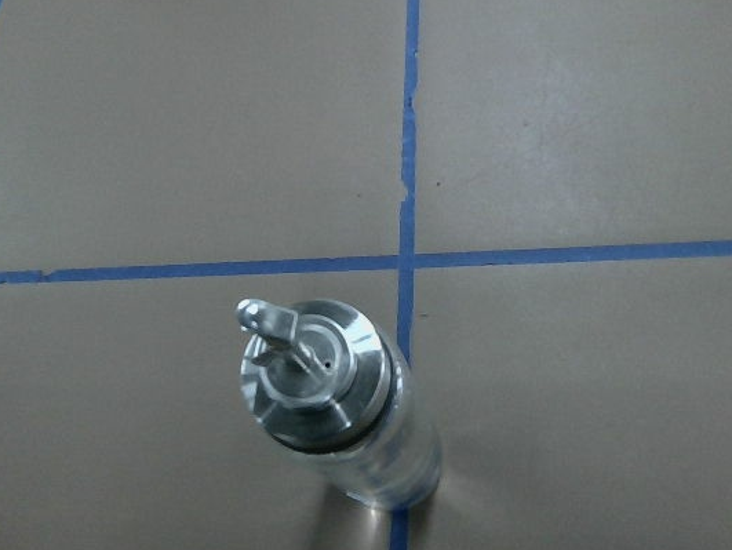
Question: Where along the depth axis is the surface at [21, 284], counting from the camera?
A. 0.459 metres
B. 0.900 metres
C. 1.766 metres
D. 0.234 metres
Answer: A

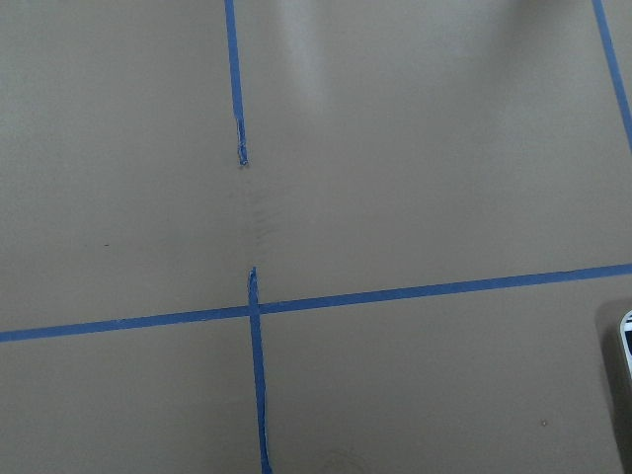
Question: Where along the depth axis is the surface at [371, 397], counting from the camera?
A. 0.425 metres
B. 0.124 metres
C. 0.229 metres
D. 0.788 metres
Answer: A

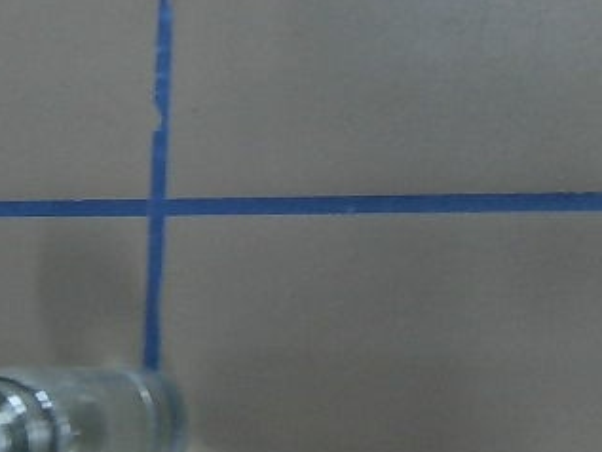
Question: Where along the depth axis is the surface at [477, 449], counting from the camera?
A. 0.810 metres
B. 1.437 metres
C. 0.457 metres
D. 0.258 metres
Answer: C

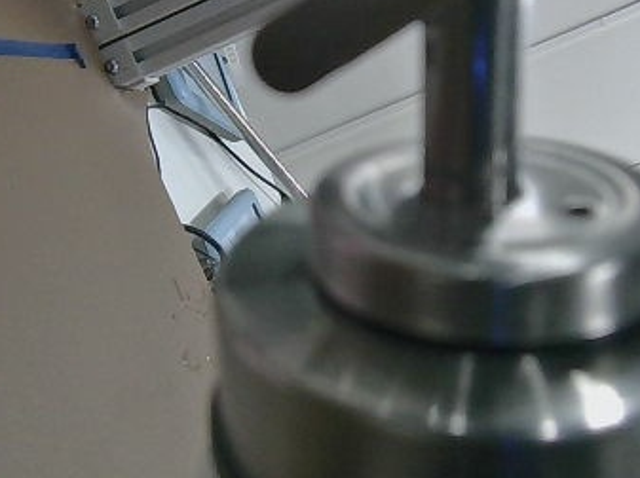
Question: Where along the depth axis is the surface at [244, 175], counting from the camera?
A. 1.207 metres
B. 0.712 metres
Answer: A

